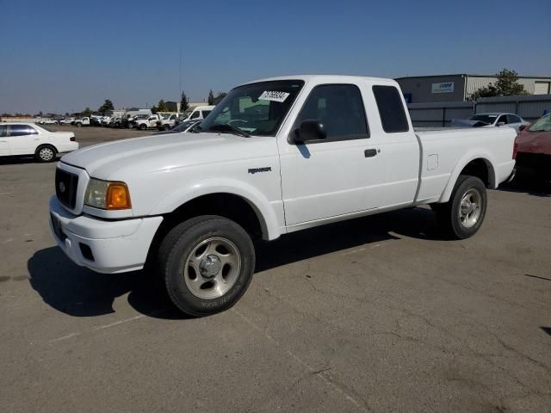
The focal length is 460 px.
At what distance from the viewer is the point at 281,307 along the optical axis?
4004 millimetres

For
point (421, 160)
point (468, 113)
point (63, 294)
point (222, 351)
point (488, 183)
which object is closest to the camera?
point (222, 351)

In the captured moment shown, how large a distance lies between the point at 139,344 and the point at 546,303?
342 cm

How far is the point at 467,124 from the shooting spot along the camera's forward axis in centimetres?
1922

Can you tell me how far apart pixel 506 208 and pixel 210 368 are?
6.64 metres

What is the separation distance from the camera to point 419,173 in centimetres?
519

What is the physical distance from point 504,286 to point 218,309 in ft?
8.92

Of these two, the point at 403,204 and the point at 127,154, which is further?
the point at 403,204

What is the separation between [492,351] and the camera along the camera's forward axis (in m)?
3.23

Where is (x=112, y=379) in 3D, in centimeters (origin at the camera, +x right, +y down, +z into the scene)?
(-105, 111, 297)

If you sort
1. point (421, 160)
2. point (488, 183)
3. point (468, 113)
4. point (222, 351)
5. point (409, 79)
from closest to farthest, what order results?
point (222, 351)
point (421, 160)
point (488, 183)
point (468, 113)
point (409, 79)

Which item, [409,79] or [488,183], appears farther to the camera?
[409,79]

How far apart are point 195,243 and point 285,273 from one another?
4.89 feet

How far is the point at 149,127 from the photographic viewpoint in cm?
5197

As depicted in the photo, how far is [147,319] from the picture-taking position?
3.81 meters

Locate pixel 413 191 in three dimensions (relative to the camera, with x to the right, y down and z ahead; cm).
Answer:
(156, -17, 520)

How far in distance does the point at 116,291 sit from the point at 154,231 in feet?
4.20

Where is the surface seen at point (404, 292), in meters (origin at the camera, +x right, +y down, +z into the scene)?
(1.20, 0.80, 4.30)

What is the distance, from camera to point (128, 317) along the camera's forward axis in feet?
12.7

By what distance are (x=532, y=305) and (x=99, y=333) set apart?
362 centimetres

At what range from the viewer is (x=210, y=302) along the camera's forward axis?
148 inches

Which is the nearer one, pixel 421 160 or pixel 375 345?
pixel 375 345

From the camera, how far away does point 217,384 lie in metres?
2.90
